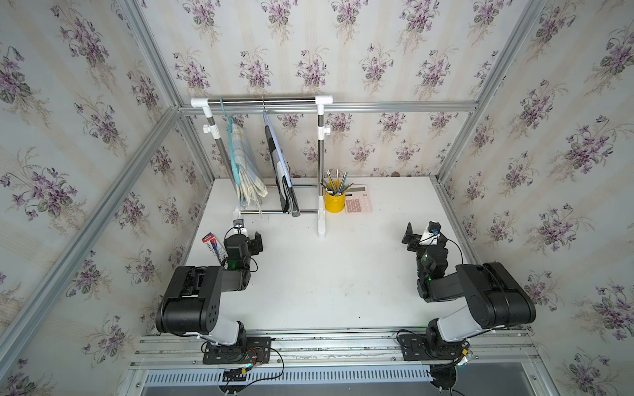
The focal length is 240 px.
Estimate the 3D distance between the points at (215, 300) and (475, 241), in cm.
104.4
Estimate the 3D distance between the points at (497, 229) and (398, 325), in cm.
53.1
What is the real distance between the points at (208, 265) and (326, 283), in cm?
45.7
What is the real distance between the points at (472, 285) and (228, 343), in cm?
58.4
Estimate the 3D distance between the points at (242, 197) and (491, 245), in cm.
98.4
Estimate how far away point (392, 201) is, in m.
1.130
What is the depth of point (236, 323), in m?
0.647
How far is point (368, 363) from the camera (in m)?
0.727
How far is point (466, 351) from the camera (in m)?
0.726
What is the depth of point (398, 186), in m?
1.208
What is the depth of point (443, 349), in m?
0.687
